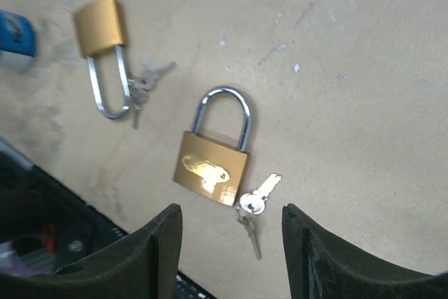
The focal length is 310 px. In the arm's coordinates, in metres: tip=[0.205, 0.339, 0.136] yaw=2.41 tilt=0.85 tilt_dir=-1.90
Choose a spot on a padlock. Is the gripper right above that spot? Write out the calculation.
Padlock: pixel (211, 164)
Going straight down, the gripper lands at: (297, 177)
Offset right in the picture ≈ -0.074 m
Offset up in the picture ≈ 0.010 m
Picture right, in the arm's axes = (cos(yaw), sin(yaw)) = (cos(2.41), sin(2.41)) = (-0.744, 0.668)
Picture up, in the arm's axes = (-sin(yaw), cos(yaw)) = (-0.668, -0.744)
Move = offset right · picture right + offset up · picture up = -0.074 · (-0.744, 0.668) + 0.010 · (-0.668, -0.744) = (0.048, -0.057) m
Target = tip + move = (0.205, 0.339) + (0.048, -0.057) = (0.253, 0.282) m
Distance to move = √(0.048² + (-0.057)²) = 0.075 m
Lined up (within 0.02 m)? 0.075 ≥ 0.02, so no
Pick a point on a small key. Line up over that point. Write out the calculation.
Small key: pixel (245, 219)
Going straight down, the gripper lands at: (297, 177)
Offset right in the picture ≈ -0.048 m
Offset up in the picture ≈ -0.041 m
Picture right, in the arm's axes = (cos(yaw), sin(yaw)) = (cos(2.41), sin(2.41)) = (-0.744, 0.668)
Picture up, in the arm's axes = (-sin(yaw), cos(yaw)) = (-0.668, -0.744)
Move = offset right · picture right + offset up · picture up = -0.048 · (-0.744, 0.668) + (-0.041) · (-0.668, -0.744) = (0.063, -0.002) m
Target = tip + move = (0.205, 0.339) + (0.063, -0.002) = (0.268, 0.337) m
Distance to move = √(0.063² + (-0.002)²) = 0.063 m
Lined up to begin with (within 0.02 m)? 0.063 ≥ 0.02, so no
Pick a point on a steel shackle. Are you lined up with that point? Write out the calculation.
Steel shackle: pixel (224, 89)
Going straight down, the gripper lands at: (297, 177)
Offset right in the picture ≈ -0.063 m
Offset up in the picture ≈ 0.075 m
Picture right, in the arm's axes = (cos(yaw), sin(yaw)) = (cos(2.41), sin(2.41)) = (-0.744, 0.668)
Picture up, in the arm's axes = (-sin(yaw), cos(yaw)) = (-0.668, -0.744)
Move = offset right · picture right + offset up · picture up = -0.063 · (-0.744, 0.668) + 0.075 · (-0.668, -0.744) = (-0.003, -0.098) m
Target = tip + move = (0.205, 0.339) + (-0.003, -0.098) = (0.202, 0.241) m
Distance to move = √((-0.003)² + (-0.098)²) = 0.098 m
Lined up (within 0.02 m)? 0.098 ≥ 0.02, so no
